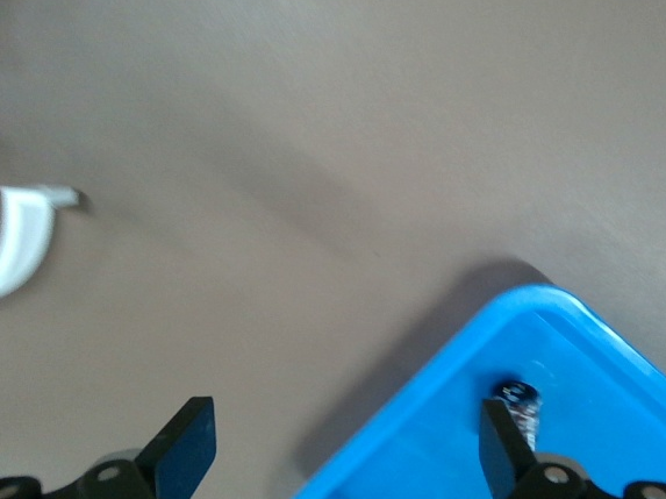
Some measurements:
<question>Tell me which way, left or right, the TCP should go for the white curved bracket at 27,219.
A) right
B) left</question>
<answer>B</answer>
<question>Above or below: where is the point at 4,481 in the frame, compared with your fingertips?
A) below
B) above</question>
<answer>A</answer>
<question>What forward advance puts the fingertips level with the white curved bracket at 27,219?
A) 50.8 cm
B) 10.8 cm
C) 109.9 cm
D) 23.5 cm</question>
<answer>B</answer>
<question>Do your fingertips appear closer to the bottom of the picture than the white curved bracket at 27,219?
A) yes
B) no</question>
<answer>A</answer>
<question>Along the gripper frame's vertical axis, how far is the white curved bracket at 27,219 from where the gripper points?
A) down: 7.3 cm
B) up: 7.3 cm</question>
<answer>B</answer>
